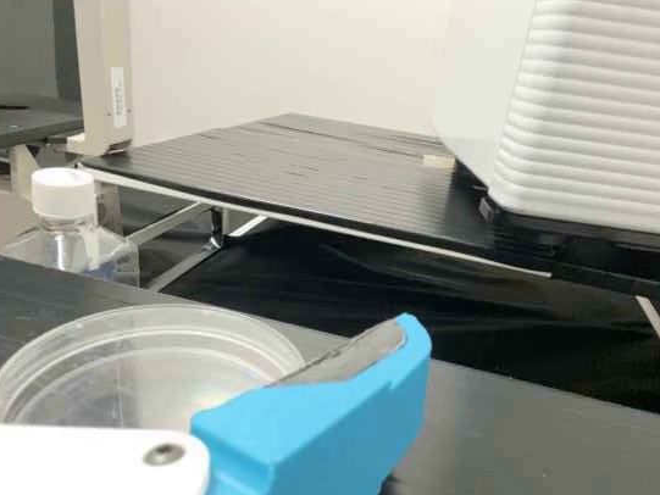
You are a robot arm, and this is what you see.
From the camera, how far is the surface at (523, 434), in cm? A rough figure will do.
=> Approximately 20 cm.
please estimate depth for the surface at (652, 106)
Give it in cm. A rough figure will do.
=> Around 29 cm.
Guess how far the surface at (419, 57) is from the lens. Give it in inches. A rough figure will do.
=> 40 in or so.
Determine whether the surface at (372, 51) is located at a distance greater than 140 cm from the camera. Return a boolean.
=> false
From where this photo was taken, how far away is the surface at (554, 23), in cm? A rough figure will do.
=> It's roughly 29 cm from the lens.
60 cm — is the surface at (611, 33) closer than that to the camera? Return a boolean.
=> true
